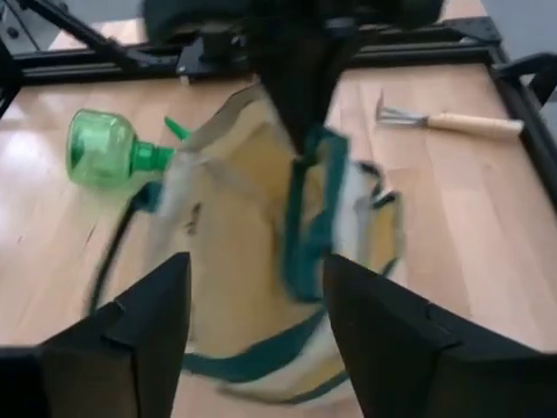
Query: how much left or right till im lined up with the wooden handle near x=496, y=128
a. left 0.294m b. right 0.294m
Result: b
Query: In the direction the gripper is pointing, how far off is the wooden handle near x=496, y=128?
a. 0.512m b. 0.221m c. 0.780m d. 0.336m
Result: d
